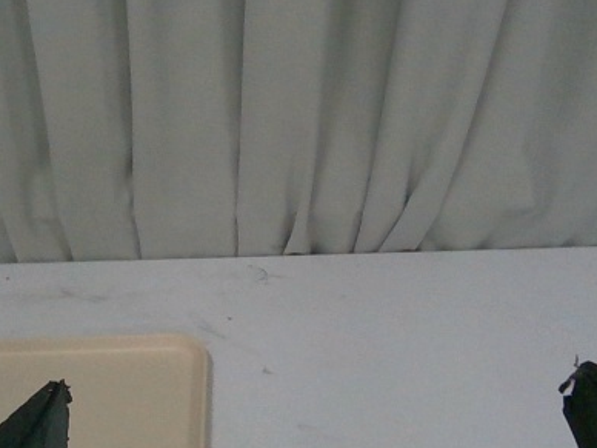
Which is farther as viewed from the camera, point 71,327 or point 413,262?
point 413,262

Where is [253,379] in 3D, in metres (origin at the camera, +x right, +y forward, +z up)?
(-0.036, 0.477, -0.122)

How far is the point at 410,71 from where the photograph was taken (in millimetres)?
521

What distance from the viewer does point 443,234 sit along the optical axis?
0.648 meters

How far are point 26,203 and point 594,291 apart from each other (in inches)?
21.52

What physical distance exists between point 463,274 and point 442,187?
0.307 ft

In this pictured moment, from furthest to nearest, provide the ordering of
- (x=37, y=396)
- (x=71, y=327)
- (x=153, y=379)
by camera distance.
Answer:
(x=71, y=327) > (x=153, y=379) > (x=37, y=396)

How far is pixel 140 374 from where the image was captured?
1.559 ft

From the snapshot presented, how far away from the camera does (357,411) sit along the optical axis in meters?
0.452

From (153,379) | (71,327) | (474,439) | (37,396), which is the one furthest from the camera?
(71,327)

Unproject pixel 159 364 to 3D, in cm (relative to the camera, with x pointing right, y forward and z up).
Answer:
(-11.3, 48.7, -11.4)

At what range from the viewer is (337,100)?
0.542 meters

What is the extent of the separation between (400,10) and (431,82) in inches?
2.63

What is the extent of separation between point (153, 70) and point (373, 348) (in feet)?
0.958

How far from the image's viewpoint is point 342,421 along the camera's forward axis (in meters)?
0.443

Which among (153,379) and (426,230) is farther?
(426,230)

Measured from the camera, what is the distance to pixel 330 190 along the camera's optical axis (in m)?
0.591

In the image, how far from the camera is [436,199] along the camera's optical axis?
605mm

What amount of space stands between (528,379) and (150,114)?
374 millimetres

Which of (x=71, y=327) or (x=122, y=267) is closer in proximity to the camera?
(x=71, y=327)

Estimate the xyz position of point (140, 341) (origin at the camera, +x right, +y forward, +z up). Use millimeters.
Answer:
(-131, 498, -97)

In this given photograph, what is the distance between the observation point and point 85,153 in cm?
53.0

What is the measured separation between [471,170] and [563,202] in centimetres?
10.9
